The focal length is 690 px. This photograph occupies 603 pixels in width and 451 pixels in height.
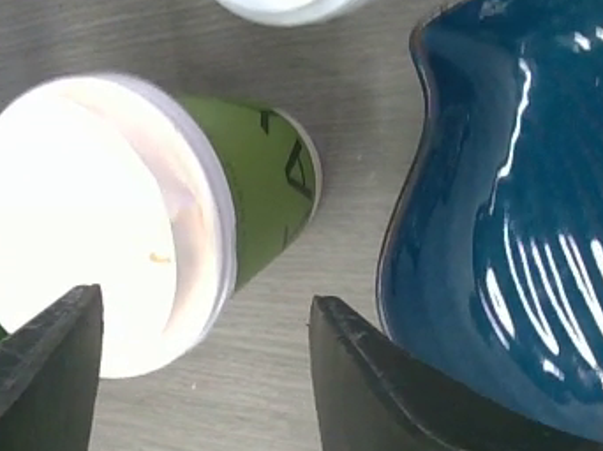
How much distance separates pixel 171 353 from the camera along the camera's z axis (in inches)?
7.32

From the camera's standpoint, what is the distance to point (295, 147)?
0.832 ft

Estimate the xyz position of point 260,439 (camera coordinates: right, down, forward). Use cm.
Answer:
(-2.0, 10.0, 32.1)

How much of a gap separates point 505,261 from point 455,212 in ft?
0.080

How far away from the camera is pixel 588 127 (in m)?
0.230

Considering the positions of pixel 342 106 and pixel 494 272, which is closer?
pixel 494 272

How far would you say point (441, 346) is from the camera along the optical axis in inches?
9.65

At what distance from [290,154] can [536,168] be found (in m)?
0.082

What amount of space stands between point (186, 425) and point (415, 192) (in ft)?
0.582

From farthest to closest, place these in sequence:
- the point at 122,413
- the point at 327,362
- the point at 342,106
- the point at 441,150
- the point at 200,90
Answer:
1. the point at 122,413
2. the point at 200,90
3. the point at 342,106
4. the point at 441,150
5. the point at 327,362

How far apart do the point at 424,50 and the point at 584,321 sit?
104 millimetres

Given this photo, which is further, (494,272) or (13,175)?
(494,272)

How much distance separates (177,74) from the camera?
11.71 inches

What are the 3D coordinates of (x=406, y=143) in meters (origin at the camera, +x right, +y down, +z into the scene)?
(0.038, -0.031, 0.264)

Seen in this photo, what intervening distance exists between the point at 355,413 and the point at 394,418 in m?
0.022

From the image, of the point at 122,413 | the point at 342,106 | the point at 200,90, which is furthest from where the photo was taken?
the point at 122,413

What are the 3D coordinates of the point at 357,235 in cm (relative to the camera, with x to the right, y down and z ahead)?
(2.1, 0.4, 28.0)

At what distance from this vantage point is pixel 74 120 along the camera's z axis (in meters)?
0.177

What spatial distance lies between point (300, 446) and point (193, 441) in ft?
0.195

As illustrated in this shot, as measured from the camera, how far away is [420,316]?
0.804 feet

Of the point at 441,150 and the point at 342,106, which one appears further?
the point at 342,106

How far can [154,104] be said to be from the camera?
17.7 cm

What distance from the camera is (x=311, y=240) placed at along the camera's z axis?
0.288m
